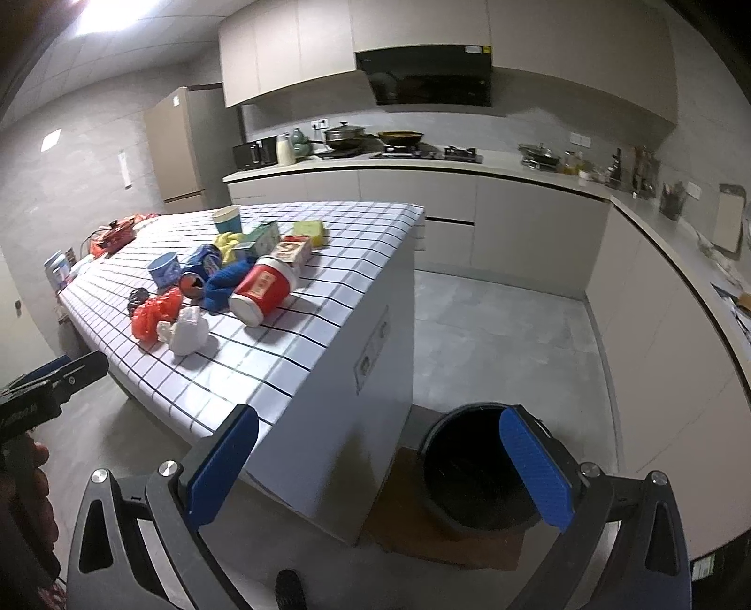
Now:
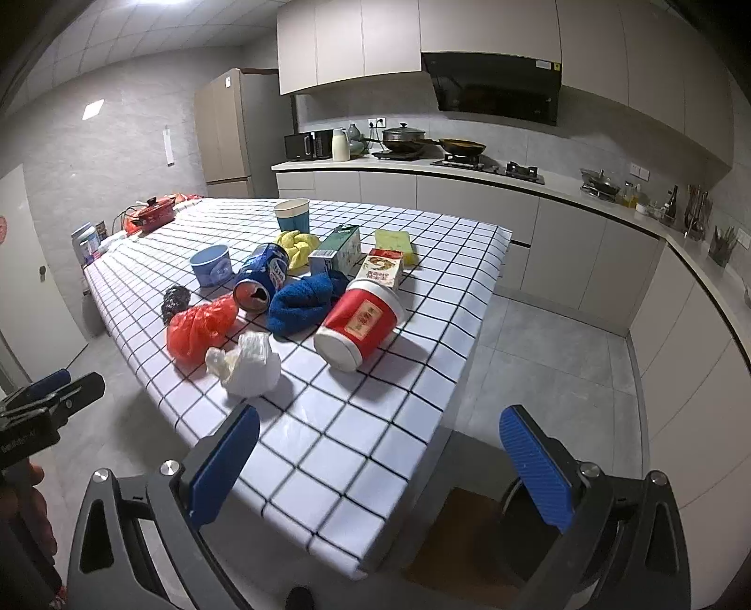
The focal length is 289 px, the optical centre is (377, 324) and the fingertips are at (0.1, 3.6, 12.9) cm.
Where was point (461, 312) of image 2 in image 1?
[354, 275]
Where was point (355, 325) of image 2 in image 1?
[256, 289]
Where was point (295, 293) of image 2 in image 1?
[221, 277]
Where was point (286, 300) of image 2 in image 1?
[215, 283]
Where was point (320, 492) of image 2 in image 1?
[227, 407]
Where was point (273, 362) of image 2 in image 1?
[202, 325]
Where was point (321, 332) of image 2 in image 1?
[232, 298]
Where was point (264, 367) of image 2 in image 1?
[196, 328]
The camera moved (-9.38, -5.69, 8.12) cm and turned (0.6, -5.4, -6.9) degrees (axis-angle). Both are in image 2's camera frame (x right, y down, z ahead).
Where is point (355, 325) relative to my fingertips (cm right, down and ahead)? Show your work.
Same point in image 1: (256, 289)
Lens distortion: too large to triangulate
Estimated depth ≈ 27.0 cm
Right of the camera = (x − centre x) × depth ÷ focal length = (355 − 377) × 27.0 ÷ 289 = -2.1 cm
Down from the camera = (y − centre y) × depth ÷ focal length = (325 − 324) × 27.0 ÷ 289 = 0.1 cm
Offset = (right, down, depth) − fingertips = (-2.1, 0.1, 27.0) − (0.1, 3.6, 12.9) = (-2.2, -3.5, 14.1) cm
Between the fingers? no
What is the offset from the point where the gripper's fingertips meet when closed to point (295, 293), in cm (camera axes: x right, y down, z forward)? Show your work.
Same point in image 1: (221, 277)
Lens distortion: too large to triangulate
Estimated depth ≈ 33.5 cm
Right of the camera ≈ -9.9 cm
Down from the camera ≈ -3.6 cm
Offset = (right, down, depth) − fingertips = (-9.9, -3.6, 33.5) − (0.1, 3.6, 12.9) = (-10.0, -7.2, 20.6) cm
Between the fingers? no
